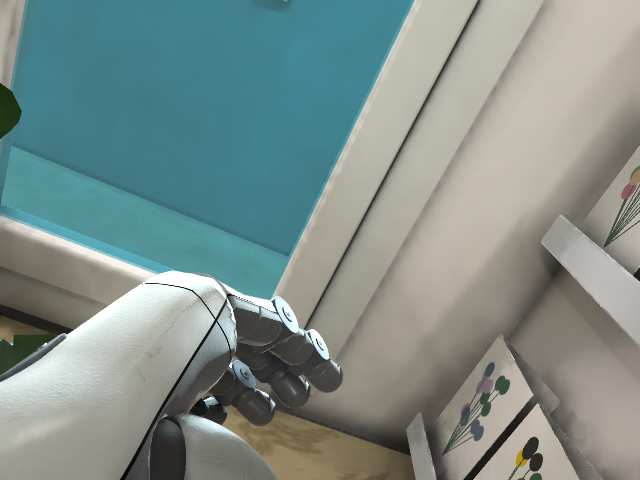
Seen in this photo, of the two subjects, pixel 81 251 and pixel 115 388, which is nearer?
pixel 115 388

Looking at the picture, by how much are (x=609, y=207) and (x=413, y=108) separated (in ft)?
0.747

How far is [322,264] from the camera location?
61.0 cm

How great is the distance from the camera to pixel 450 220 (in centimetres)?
61.6

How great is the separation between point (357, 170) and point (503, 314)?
11.85 inches

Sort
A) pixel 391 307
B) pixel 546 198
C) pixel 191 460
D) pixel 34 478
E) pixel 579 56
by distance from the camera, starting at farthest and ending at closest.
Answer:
pixel 391 307 > pixel 546 198 > pixel 579 56 > pixel 191 460 > pixel 34 478

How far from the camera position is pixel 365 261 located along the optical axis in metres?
0.617

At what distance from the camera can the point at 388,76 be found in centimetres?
51.5

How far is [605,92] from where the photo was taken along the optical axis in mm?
549

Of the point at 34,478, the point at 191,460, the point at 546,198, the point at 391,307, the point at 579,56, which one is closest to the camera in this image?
the point at 34,478

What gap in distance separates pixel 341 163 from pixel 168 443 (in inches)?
19.10

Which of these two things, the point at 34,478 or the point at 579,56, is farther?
the point at 579,56

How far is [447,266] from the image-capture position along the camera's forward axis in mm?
644

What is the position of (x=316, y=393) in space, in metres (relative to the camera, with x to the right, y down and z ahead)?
(-0.005, 0.231, 0.737)

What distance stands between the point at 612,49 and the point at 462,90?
0.554 feet

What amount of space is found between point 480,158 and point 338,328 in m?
0.283

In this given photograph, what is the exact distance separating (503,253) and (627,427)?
0.789 ft

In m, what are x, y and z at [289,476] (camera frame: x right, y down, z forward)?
(-0.039, 0.299, 0.620)

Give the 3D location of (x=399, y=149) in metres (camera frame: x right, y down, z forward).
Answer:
(0.091, -0.104, 0.563)

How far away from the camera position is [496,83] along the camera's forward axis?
527 millimetres

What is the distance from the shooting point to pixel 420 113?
0.541m

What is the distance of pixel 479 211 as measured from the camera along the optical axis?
611 millimetres

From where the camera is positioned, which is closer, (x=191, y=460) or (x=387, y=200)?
(x=191, y=460)
